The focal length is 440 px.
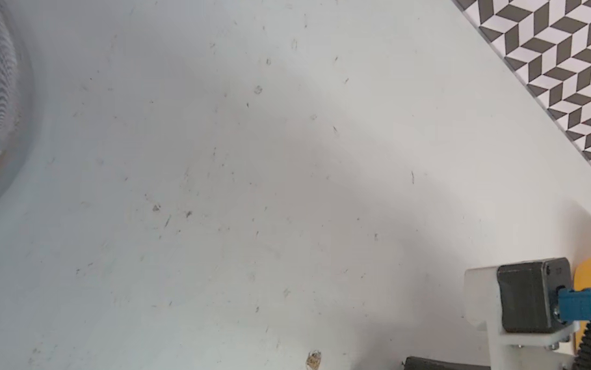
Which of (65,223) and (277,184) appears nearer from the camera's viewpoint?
(65,223)

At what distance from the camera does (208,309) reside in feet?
0.84

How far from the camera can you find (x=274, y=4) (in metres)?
0.35

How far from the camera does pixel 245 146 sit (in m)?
0.30

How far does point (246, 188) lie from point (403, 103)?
18.1 centimetres

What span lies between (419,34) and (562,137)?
0.26m

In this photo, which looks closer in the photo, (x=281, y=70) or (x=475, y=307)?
(x=475, y=307)

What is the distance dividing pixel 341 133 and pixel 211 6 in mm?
115

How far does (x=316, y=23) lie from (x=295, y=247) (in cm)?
17.7

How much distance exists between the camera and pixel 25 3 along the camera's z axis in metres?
0.26

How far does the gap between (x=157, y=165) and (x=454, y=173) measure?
0.27 m

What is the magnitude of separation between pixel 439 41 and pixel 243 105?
0.832ft

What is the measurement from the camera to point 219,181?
0.932ft

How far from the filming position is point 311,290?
0.29m

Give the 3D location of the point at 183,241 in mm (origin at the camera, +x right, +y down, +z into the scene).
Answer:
(-58, 31, 262)

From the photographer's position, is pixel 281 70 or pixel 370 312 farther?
pixel 281 70

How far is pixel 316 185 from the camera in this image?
1.051 feet

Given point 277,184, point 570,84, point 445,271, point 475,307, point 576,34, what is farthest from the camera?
point 570,84

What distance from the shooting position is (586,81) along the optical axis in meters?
0.52

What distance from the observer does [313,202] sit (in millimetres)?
314

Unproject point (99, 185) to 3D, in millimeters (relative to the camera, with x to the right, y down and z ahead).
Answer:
(-92, 3, 247)

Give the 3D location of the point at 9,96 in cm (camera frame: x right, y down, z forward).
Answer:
(-11.6, -3.3, 22.6)

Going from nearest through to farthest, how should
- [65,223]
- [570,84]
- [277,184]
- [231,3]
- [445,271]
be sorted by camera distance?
[65,223] < [277,184] < [231,3] < [445,271] < [570,84]
